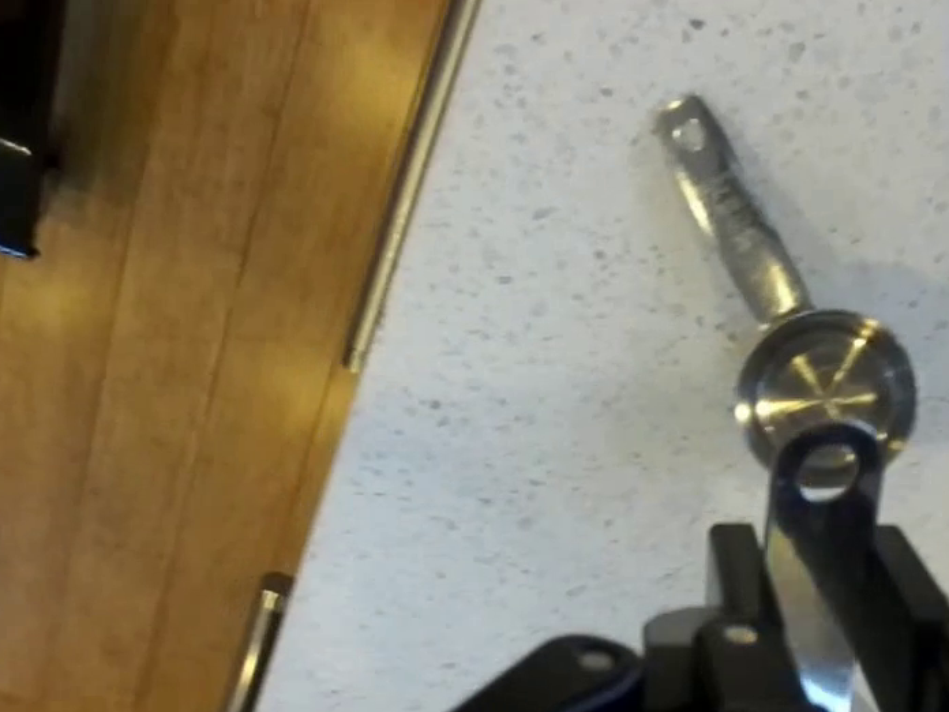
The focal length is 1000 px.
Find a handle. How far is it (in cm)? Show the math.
Location: (697, 145)
Edge pixels: (670, 102), (784, 317)
Span in pixels = sqrt((784 - 670)**2 + (317 - 102)**2) = 243 px
Real span ~ 7.0 cm
Depth = focal length * real span / span in pixels = 1000 * 7.0 / 243 = 28.8 cm
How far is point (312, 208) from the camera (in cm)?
126.3
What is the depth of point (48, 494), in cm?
145.3
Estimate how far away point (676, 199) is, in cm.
30.5
